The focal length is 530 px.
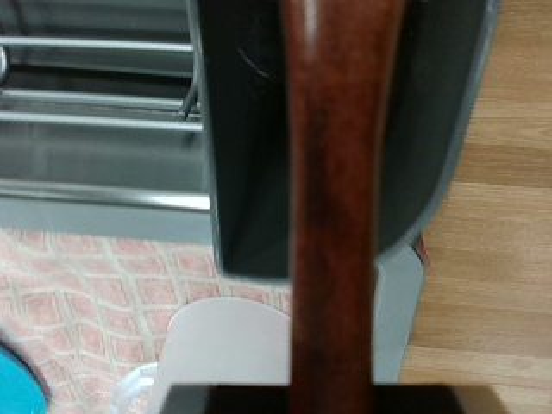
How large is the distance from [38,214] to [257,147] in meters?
0.085

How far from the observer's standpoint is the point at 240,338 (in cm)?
23.0

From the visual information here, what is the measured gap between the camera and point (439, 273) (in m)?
0.354

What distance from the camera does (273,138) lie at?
7.19 inches

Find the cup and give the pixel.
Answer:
(225, 354)

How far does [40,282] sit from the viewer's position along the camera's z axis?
25.8 cm

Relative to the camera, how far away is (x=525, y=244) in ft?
1.081

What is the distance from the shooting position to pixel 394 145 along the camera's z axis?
0.152m

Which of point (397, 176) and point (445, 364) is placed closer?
point (397, 176)

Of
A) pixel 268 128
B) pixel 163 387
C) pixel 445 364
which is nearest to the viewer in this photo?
pixel 268 128

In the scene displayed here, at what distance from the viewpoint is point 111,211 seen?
184 millimetres

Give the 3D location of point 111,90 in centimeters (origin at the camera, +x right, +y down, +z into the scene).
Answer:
(-7.5, -5.0, 22.9)

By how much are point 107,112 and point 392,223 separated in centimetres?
13.3

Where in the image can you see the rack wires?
(95, 95)

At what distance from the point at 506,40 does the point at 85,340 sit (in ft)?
0.855

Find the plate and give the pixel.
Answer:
(9, 390)

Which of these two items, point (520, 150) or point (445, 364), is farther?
point (445, 364)

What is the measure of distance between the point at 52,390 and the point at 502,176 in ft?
0.977

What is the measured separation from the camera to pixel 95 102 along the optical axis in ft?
0.726

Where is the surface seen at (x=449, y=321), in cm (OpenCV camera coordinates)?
(12.0, 8.4, 38.6)
